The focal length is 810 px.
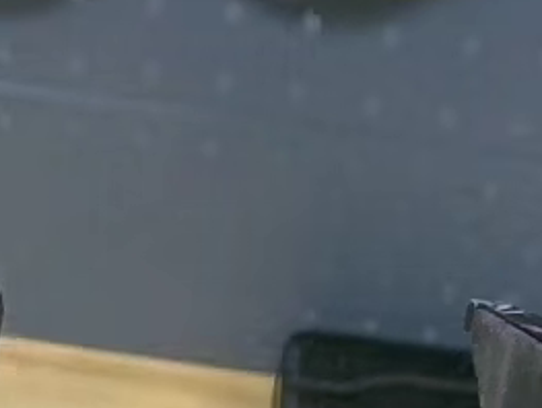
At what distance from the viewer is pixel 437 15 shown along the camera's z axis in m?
0.26

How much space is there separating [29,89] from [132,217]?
6.2cm

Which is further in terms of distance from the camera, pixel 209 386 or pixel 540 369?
pixel 209 386

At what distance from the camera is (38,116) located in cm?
28.3

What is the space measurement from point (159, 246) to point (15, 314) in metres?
0.08

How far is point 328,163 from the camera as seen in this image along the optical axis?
0.29 metres

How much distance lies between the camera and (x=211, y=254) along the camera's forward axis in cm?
31.6

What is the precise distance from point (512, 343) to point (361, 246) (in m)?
0.20

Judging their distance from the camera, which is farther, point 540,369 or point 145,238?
point 145,238

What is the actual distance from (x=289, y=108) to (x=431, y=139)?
4.9cm

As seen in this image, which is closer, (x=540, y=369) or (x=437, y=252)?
(x=540, y=369)

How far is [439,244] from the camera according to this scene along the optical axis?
311 millimetres

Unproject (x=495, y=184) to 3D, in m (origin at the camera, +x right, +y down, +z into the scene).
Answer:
(0.077, -0.006, 0.295)

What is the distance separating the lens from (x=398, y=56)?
269 millimetres

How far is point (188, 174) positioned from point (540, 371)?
0.20m

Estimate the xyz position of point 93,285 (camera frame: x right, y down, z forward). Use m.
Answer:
(-0.073, 0.034, 0.327)

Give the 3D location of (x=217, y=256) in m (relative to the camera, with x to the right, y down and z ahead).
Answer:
(-0.021, 0.021, 0.317)

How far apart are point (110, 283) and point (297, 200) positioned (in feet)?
0.28

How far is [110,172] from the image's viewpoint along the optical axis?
0.30m

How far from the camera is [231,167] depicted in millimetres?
293

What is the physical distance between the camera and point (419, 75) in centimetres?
27.2
